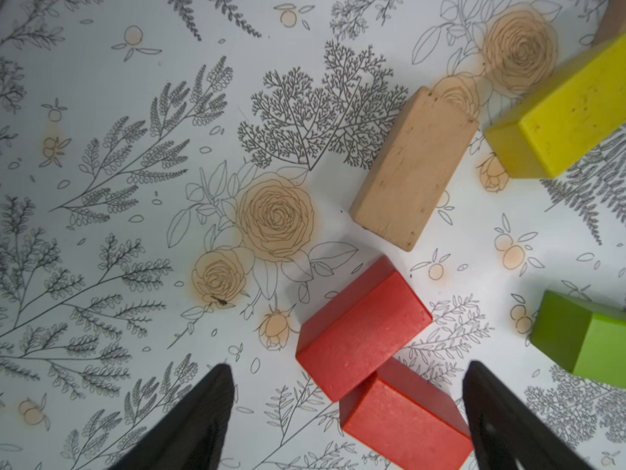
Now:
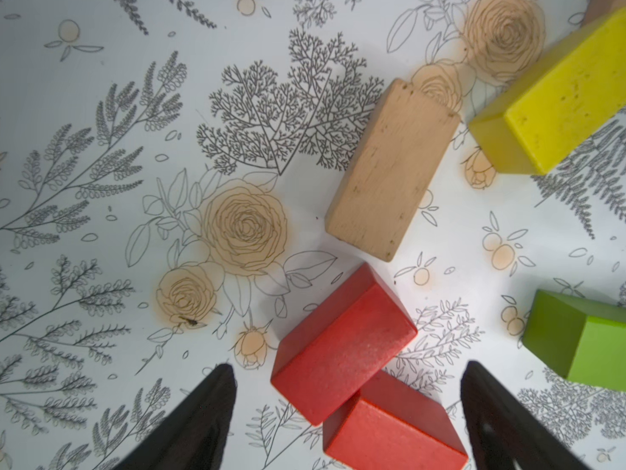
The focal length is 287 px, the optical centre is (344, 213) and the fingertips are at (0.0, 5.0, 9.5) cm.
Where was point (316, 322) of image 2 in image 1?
[338, 306]
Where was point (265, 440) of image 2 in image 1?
[282, 420]
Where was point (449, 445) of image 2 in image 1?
[459, 431]
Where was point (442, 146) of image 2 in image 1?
[461, 149]
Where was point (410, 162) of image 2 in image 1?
[432, 161]
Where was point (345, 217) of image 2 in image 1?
[371, 208]
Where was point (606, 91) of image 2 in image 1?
[613, 105]
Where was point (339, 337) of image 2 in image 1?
[359, 320]
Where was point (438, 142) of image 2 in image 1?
[458, 145]
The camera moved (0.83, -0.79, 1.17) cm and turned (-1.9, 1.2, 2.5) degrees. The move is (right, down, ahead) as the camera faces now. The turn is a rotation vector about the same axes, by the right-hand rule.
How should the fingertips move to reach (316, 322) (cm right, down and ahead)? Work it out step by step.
Match in image 1: (338, 306)
Lens distortion: small
Corrected for the turn = (338, 306) rotated by (1.9, -1.2, -2.5) degrees = (336, 296)
Shift in y = 296 - 322 = -26 px
Pixels from centre = 296 - 213 = 83 px
Depth = (focal length × move down - pixels from centre × move ahead) / shift = (287 × (-0.79) - 83 × 1.17) / (-26) = (-226.73 - 97.11) / (-26) = -323.84 / (-26) = 12.5 cm
Right of the camera ≈ -1.2 cm
Down from the camera ≈ 4.4 cm
Offset = (right, down, depth) - fingertips = (-1.2, 4.4, 12.5) - (0.0, 5.0, 9.5) = (-1.2, -0.6, 3.0) cm
Between the fingers? no
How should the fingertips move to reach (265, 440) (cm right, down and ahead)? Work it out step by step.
Match in image 1: (282, 420)
Lens distortion: small
Corrected for the turn = (282, 420) rotated by (1.9, -1.2, -2.5) degrees = (286, 409)
Shift in y = 409 - 440 = -31 px
Pixels from centre = 409 - 213 = 196 px
Depth = (focal length × move down - pixels from centre × move ahead) / shift = (287 × (-0.79) - 196 × 1.17) / (-31) = (-226.73 - 229.32) / (-31) = -456.05 / (-31) = 14.7 cm
Right of the camera ≈ -4.1 cm
Down from the camera ≈ 10.9 cm
Offset = (right, down, depth) - fingertips = (-4.1, 10.9, 14.7) - (0.0, 5.0, 9.5) = (-4.1, 5.9, 5.2) cm
Between the fingers? no
